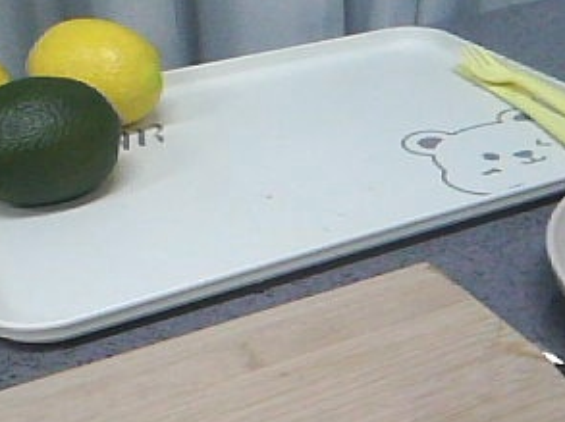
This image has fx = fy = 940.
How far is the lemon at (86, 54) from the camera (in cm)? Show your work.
True size ~ 7.6 cm
Endpoints: (44, 32), (160, 93)
Size in pixels = sqrt((160 - 44)**2 + (93 - 32)**2) = 131 px
Depth = focal length * true size / size in pixels = 940 * 7.6 / 131 = 54.5 cm
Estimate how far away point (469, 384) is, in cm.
33.7
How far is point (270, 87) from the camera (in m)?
0.639
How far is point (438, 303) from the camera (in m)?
0.382
